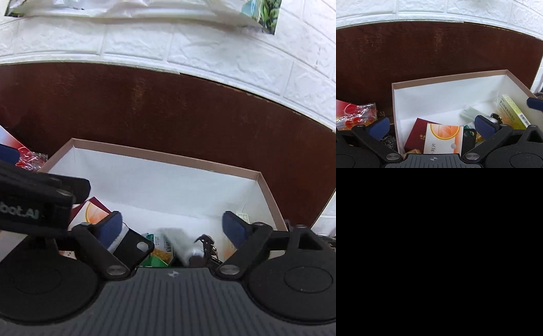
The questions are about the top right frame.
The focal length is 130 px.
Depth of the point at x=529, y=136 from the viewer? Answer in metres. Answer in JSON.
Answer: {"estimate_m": 0.073}
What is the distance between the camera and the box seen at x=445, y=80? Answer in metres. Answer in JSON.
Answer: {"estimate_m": 0.297}
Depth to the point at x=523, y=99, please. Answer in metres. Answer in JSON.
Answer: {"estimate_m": 0.296}
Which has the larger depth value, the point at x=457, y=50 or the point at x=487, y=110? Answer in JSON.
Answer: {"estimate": "point at x=487, y=110"}
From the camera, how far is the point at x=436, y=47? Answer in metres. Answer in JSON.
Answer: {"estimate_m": 0.261}
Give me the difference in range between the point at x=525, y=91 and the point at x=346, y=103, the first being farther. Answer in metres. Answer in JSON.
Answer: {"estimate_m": 0.077}
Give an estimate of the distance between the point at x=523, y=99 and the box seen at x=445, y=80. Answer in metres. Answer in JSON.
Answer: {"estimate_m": 0.207}
